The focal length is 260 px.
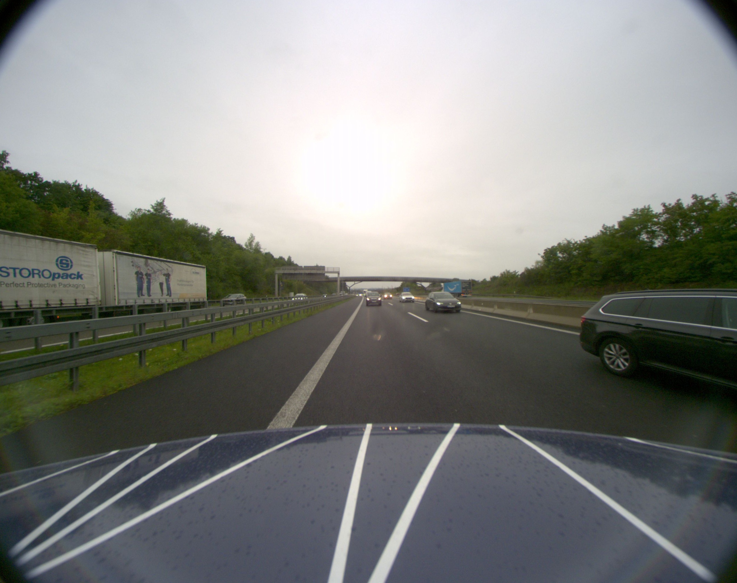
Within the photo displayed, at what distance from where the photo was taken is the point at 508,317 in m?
14.2

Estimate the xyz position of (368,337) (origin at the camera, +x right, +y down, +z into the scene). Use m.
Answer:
(-0.06, 1.58, 9.53)

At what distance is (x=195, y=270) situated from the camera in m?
21.1

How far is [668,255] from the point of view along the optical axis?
28.3m

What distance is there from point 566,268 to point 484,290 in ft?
81.0

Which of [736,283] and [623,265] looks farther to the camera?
[623,265]

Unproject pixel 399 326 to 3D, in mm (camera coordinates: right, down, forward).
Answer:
(1392, 1528, 12219)

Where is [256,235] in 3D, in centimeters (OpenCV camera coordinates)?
(-3282, -1683, 7460)

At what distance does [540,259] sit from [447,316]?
5173 centimetres

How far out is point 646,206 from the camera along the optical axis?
105 feet

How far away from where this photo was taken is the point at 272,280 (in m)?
73.1

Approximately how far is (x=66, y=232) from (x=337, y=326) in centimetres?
3723

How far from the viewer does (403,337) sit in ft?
30.7

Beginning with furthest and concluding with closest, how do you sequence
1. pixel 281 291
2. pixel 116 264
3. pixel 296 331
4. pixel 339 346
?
pixel 281 291 > pixel 116 264 > pixel 296 331 > pixel 339 346

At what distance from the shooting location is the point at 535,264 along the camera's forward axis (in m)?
55.4

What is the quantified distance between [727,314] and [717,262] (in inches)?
1328

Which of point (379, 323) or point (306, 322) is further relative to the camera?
point (306, 322)

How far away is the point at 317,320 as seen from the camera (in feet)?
52.1

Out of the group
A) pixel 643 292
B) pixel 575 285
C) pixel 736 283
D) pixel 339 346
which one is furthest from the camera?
pixel 575 285

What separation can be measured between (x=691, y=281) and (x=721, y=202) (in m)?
8.44

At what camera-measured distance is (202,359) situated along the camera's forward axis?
272 inches

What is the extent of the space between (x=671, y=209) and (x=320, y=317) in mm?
38847
